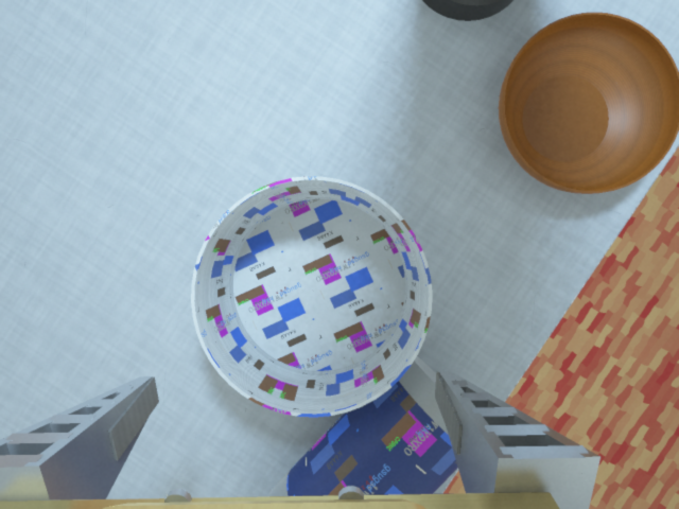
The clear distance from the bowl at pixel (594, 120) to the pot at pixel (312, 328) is 9.2 cm.
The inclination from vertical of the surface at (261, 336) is 90°.
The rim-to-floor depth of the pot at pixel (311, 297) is 6.5 cm.
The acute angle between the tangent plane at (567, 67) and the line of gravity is 64°.
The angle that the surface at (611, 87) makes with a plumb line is 63°.
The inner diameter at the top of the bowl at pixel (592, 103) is 11.3 cm.
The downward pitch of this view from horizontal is 89°.
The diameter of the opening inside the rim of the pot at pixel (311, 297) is 12.8 cm.
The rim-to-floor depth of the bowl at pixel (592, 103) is 2.9 cm.
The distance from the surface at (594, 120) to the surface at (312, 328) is 25.3 cm.
